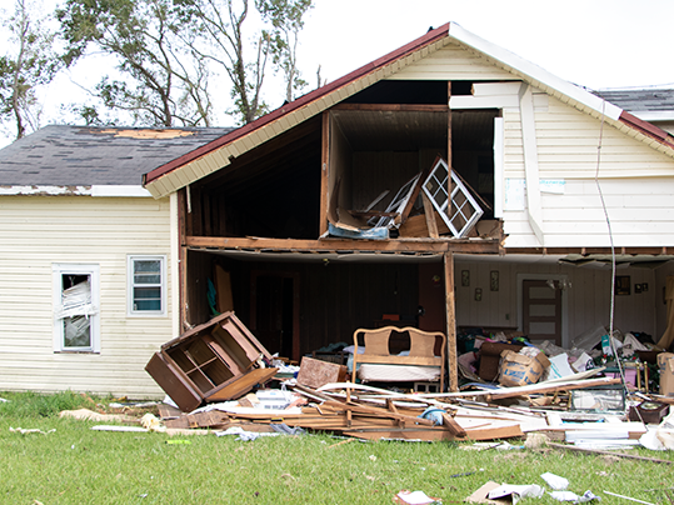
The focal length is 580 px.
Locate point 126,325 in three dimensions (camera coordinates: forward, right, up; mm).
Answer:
(10104, -3620, -1262)

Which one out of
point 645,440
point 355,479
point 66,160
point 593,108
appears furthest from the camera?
point 66,160

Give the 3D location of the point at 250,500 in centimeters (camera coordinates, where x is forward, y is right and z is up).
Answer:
(494, -73, -211)

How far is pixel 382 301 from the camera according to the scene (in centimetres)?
1448

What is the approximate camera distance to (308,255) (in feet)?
34.0

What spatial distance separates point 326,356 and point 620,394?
5.94 m

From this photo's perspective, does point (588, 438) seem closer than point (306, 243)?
Yes

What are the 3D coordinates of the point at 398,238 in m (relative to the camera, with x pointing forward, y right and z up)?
(9.62, 1.02, 0.24)

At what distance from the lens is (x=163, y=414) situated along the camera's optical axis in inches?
328

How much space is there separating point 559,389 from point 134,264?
7.33m

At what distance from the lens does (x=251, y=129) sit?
9219 millimetres

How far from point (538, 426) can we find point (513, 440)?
1.85 feet

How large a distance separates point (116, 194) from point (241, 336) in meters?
3.40

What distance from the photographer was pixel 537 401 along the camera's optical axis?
8.98 meters

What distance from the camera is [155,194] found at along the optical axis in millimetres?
9393

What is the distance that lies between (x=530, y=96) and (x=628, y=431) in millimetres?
5313

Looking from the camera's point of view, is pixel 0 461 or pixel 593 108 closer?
pixel 0 461

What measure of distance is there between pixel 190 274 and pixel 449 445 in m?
5.49

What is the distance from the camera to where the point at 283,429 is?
24.5 feet

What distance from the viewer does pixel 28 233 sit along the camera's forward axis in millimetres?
10253

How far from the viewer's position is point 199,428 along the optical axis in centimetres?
763

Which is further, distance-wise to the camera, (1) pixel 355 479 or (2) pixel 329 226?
(2) pixel 329 226

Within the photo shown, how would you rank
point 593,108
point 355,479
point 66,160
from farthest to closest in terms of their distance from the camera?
point 66,160 → point 593,108 → point 355,479
